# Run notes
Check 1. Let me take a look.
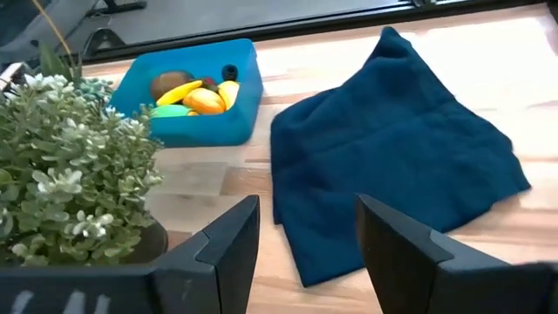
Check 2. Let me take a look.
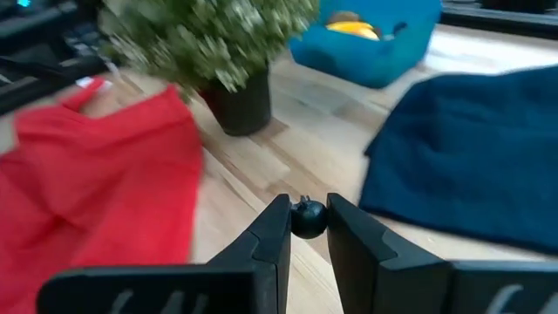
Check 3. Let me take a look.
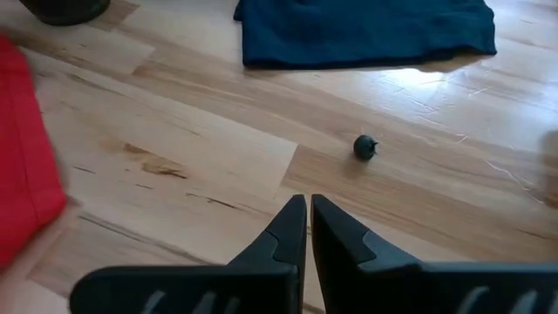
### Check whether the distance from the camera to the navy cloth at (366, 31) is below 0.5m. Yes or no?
Yes

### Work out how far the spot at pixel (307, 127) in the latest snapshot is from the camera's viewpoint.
Relative to the camera, the spot at pixel (307, 127) in the latest snapshot sits at a depth of 0.199m.

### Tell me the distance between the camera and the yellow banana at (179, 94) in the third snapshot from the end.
The z-distance from the camera to the yellow banana at (179, 94) in the third snapshot from the end is 0.377m.

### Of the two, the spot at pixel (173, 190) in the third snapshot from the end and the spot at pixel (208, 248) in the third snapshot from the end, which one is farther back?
For the spot at pixel (173, 190) in the third snapshot from the end versus the spot at pixel (208, 248) in the third snapshot from the end, the deeper object is the spot at pixel (173, 190) in the third snapshot from the end.

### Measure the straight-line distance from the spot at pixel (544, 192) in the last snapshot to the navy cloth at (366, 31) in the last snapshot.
A straight line from the spot at pixel (544, 192) in the last snapshot to the navy cloth at (366, 31) in the last snapshot would be 0.176m long.

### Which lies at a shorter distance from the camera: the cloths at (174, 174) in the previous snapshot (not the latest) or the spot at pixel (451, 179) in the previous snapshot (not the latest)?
Looking at the cloths at (174, 174) in the previous snapshot (not the latest) and the spot at pixel (451, 179) in the previous snapshot (not the latest), what sits nearer the lens is the spot at pixel (451, 179) in the previous snapshot (not the latest).

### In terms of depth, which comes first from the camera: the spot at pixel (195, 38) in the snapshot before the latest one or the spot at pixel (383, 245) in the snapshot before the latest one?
In the comparison between the spot at pixel (195, 38) in the snapshot before the latest one and the spot at pixel (383, 245) in the snapshot before the latest one, the closer to the camera is the spot at pixel (383, 245) in the snapshot before the latest one.

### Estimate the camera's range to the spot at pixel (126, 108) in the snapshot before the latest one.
Measured from the camera, the spot at pixel (126, 108) in the snapshot before the latest one is 0.428m away.

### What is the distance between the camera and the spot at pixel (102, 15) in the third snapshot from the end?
From the lens, the spot at pixel (102, 15) in the third snapshot from the end is about 2.888m away.

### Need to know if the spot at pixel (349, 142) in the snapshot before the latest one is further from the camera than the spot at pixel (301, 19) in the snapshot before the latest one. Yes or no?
Yes

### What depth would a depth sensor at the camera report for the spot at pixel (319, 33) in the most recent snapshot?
The distance from the camera to the spot at pixel (319, 33) in the most recent snapshot is 0.244m.

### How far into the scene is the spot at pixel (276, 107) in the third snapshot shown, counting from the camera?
Along the camera's viewing axis, the spot at pixel (276, 107) in the third snapshot shown is 0.207m out.

